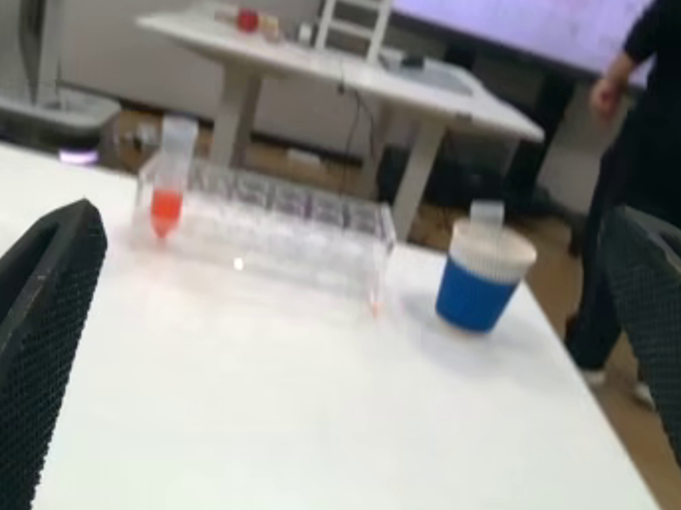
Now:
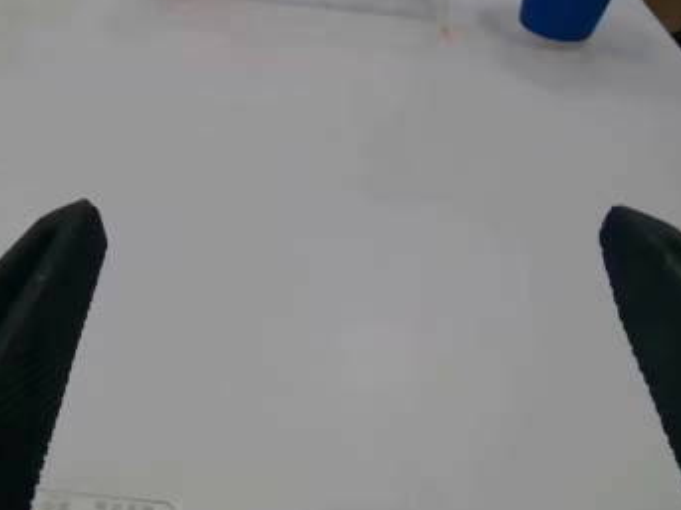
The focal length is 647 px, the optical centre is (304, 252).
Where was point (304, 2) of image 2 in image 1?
[259, 271]
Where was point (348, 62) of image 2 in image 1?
[290, 330]
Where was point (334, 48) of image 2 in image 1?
[280, 316]
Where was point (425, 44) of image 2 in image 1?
[356, 321]
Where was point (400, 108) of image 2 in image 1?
[329, 377]
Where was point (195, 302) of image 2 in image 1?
out of view
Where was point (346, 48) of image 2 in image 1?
[290, 317]
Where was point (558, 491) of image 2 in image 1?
out of view
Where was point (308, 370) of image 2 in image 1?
out of view
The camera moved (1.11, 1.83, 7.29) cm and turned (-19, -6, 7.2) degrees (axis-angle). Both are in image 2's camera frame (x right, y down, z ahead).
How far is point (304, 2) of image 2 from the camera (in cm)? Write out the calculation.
Match in image 1: (259, 271)
Lens distortion: small
Without the rotation = (259, 271) rotated by (19, 6, -7.2) degrees = (316, 52)
Disparity in y = 52 - 2 = 50 px
Pixels from centre = 52 - 252 = -200 px
Depth = (focal length * move down - pixels from centre * move ahead) / disparity = (647 * 1.83 - (-200) * 7.29) / 50 = (1184.01 - (-1458)) / 50 = 2642.01 / 50 = 52.8 cm
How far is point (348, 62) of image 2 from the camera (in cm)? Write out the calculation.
Match in image 1: (290, 330)
Lens distortion: small
Without the rotation = (290, 330) rotated by (19, 6, -7.2) degrees = (355, 110)
Disparity in y = 110 - 62 = 48 px
Pixels from centre = 110 - 252 = -142 px
Depth = (focal length * move down - pixels from centre * move ahead) / disparity = (647 * 1.83 - (-142) * 7.29) / 48 = (1184.01 - (-1035.18)) / 48 = 2219.19 / 48 = 46.2 cm
